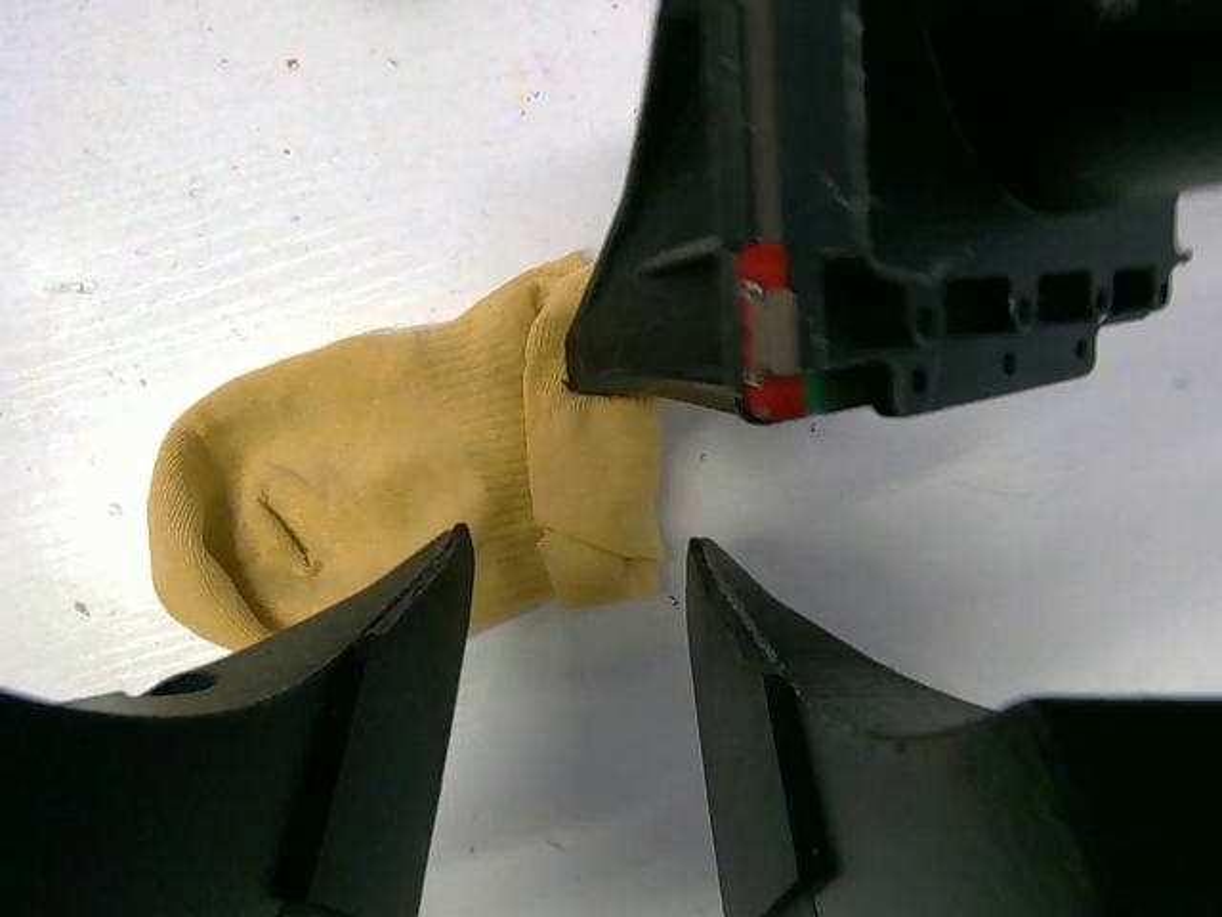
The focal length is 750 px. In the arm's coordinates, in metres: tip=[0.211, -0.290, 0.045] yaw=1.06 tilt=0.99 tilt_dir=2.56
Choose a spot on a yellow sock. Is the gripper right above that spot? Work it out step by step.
Yellow sock: at (329, 463)
Where the gripper would land: (571, 550)
Offset right in the picture ≈ -0.056 m
Offset up in the picture ≈ 0.019 m
Picture right, in the arm's axes = (cos(yaw), sin(yaw)) = (cos(1.06), sin(1.06)) = (0.489, 0.872)
Picture up, in the arm's axes = (-sin(yaw), cos(yaw)) = (-0.872, 0.489)
Move = offset right × picture right + offset up × picture up = -0.056 × (0.489, 0.872) + 0.019 × (-0.872, 0.489) = (-0.044, -0.040) m
New position = tip + move = (0.211, -0.290) + (-0.044, -0.040) = (0.167, -0.330) m
Distance to move = √((-0.044)² + (-0.040)²) = 0.059 m
Lined up (within 0.02 m)? 0.059 ≥ 0.02, so no
